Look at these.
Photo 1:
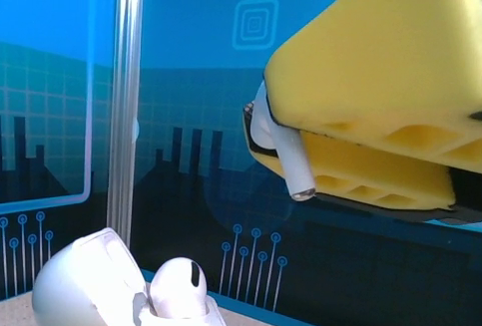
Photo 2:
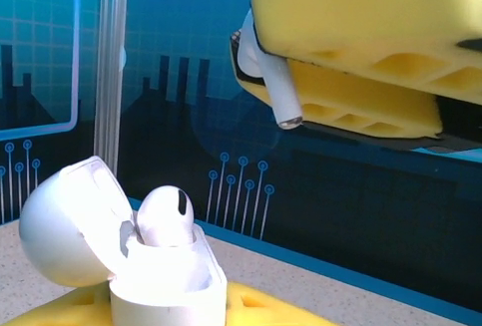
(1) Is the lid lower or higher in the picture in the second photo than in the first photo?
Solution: Higher
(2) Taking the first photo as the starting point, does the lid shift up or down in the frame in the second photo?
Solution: Up
